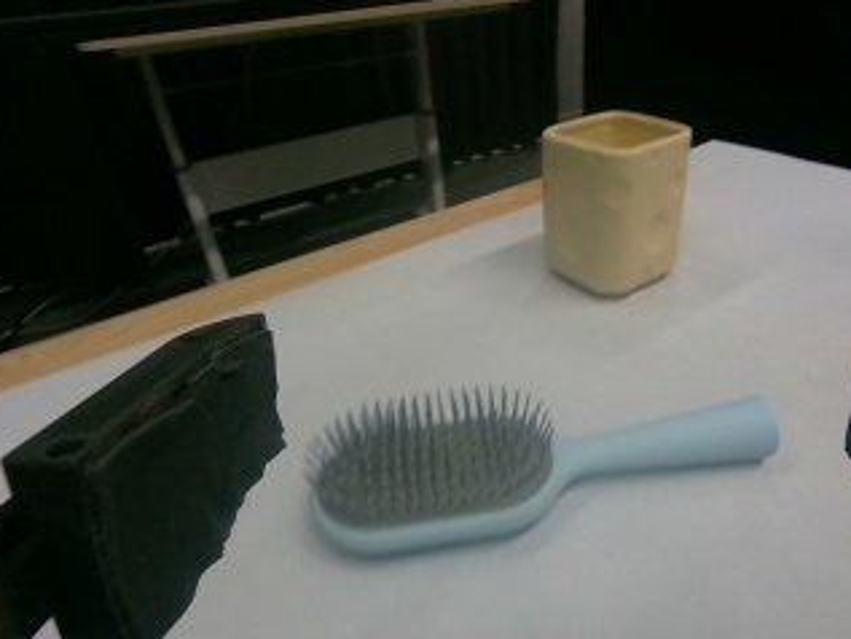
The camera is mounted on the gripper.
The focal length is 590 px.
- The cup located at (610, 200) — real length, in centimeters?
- 14.3 cm.
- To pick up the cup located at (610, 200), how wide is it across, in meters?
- 0.100 m.
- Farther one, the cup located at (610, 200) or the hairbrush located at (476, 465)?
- The cup.
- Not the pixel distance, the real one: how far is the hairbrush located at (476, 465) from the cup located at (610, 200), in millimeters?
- 205 mm.
